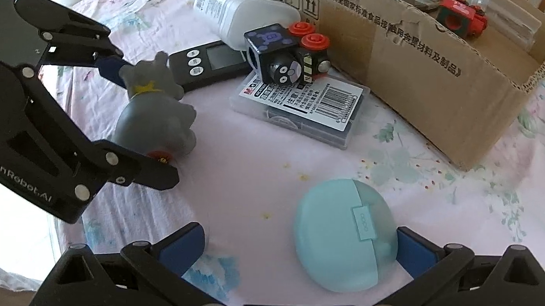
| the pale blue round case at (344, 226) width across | 46 mm |
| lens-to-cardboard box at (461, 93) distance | 137 mm |
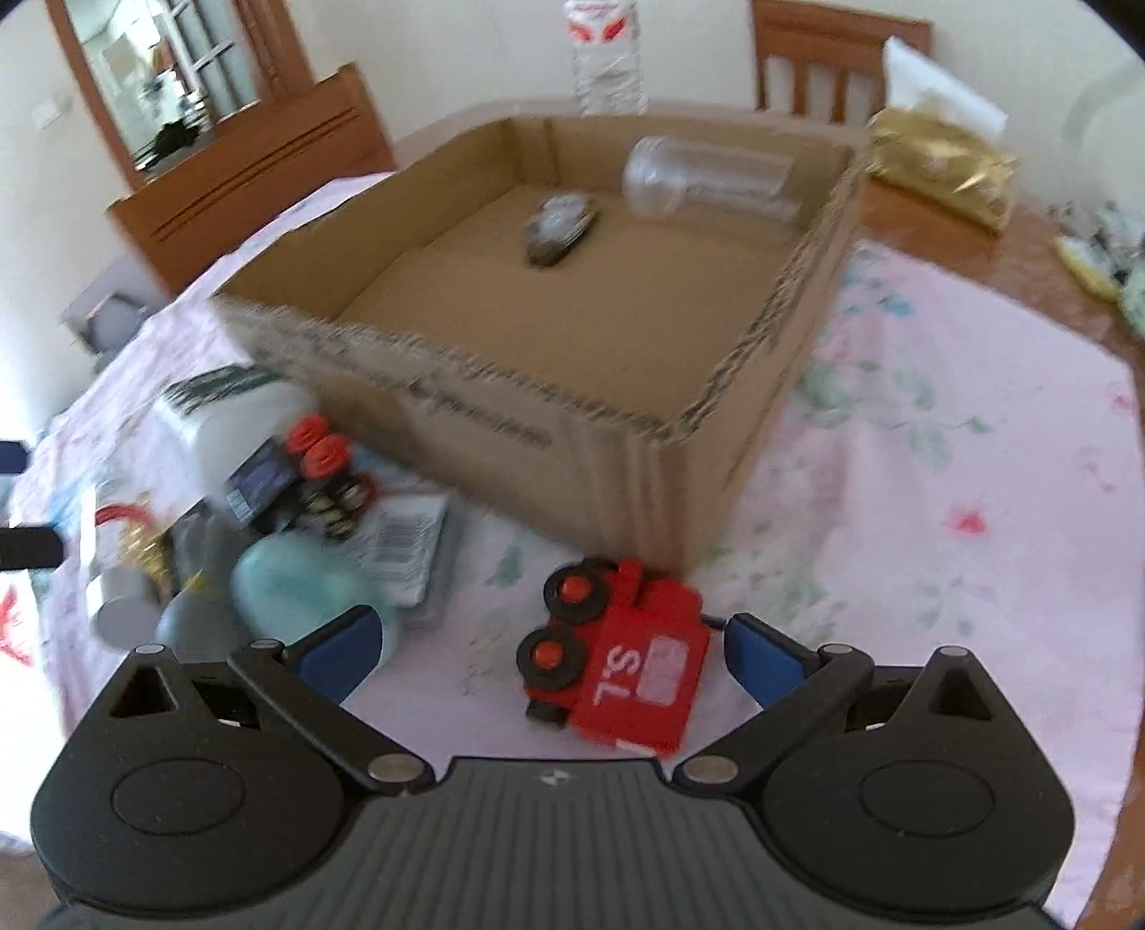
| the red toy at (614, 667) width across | 44 mm |
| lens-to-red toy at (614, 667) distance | 131 mm |
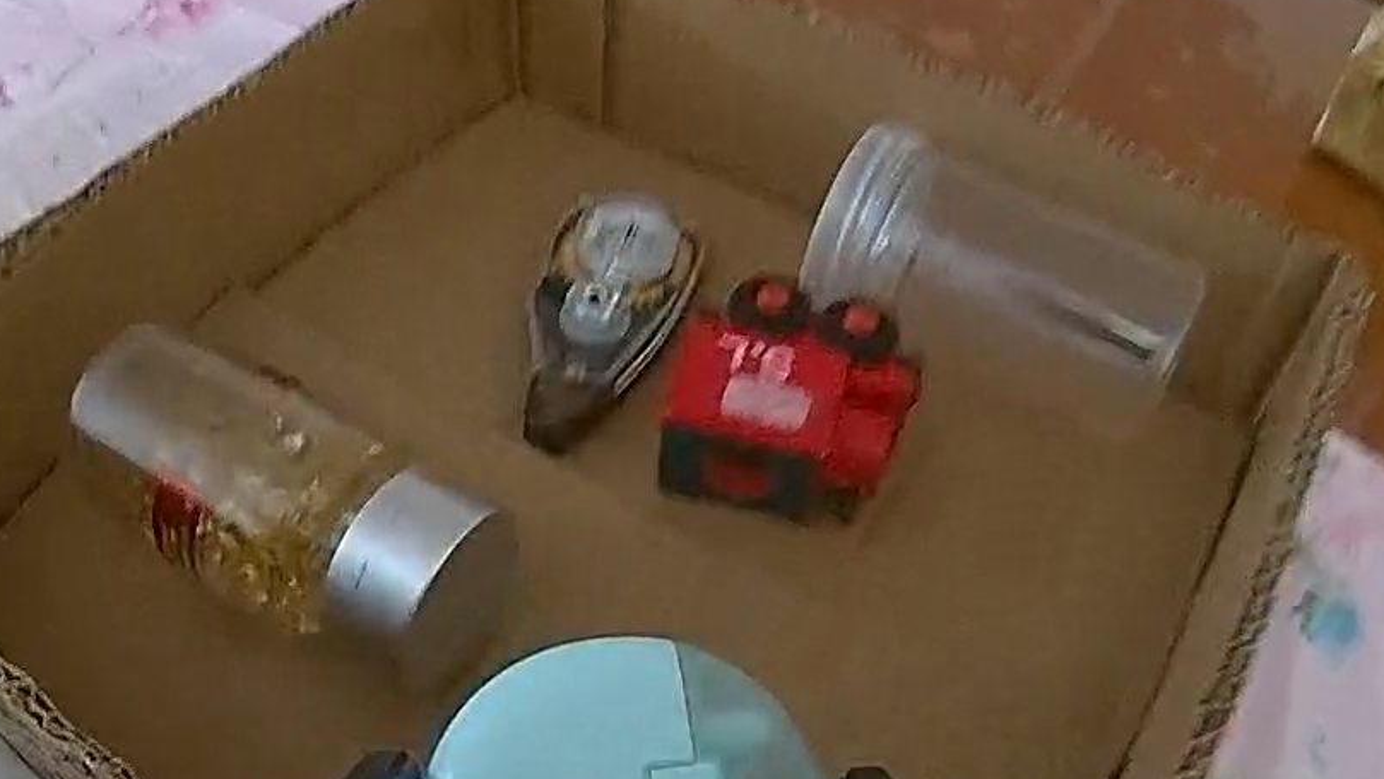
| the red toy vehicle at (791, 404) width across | 52 mm |
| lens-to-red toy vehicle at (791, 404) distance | 265 mm |
